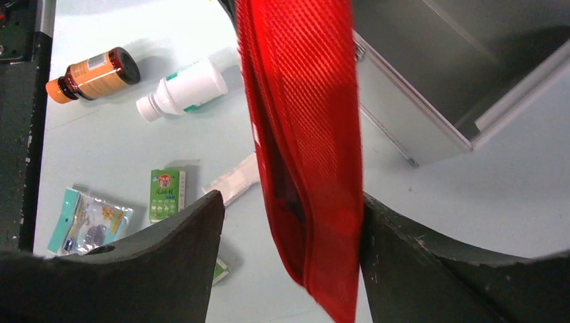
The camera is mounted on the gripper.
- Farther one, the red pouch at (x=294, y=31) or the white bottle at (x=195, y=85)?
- The white bottle.
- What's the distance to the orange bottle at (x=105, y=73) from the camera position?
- 32.9cm.
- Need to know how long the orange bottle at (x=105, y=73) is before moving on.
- 10.5cm.
